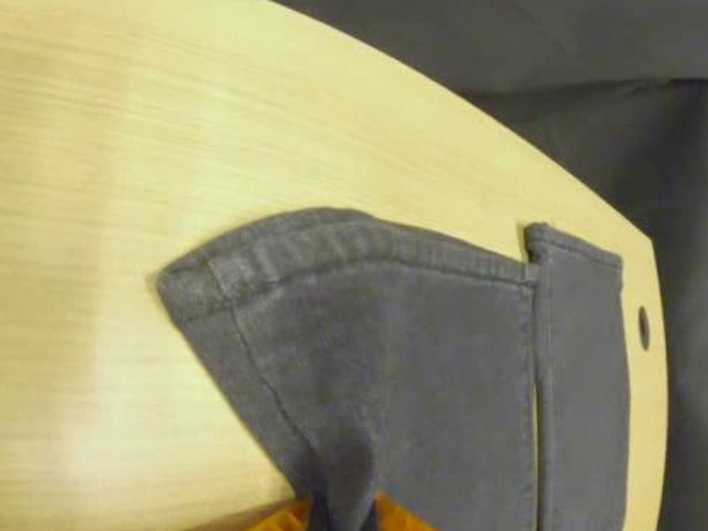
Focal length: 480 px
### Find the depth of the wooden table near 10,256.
112 mm

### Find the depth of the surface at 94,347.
122 mm

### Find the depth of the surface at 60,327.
117 mm

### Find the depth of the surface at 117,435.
119 mm

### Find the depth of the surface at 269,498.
145 mm

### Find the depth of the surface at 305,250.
166 mm

